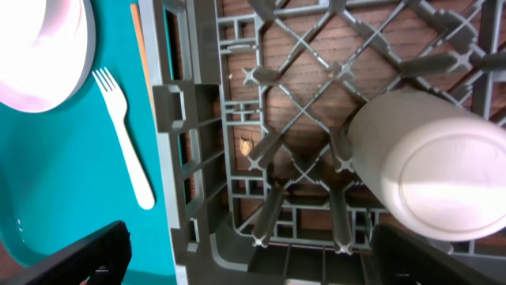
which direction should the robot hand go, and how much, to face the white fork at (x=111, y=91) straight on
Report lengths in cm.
Left: 15.0cm, then up: 0.6cm.
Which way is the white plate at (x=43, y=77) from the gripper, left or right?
Left.
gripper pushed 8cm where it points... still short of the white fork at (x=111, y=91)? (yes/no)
Yes.
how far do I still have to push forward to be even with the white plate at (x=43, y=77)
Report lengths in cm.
~22.5cm.
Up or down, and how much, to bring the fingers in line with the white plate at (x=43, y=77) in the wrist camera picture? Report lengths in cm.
Up: 1.6cm.
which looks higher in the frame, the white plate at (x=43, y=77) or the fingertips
The white plate at (x=43, y=77).
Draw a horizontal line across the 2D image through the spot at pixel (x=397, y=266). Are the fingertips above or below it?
Above.
